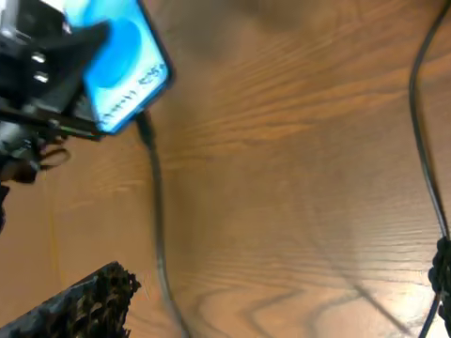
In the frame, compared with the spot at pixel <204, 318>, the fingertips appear higher.
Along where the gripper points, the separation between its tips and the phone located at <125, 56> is 16.1 centimeters.
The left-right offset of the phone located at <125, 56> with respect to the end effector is 10.5 centimeters left.
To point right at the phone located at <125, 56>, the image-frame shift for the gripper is up.
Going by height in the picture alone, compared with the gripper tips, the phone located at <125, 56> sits higher.
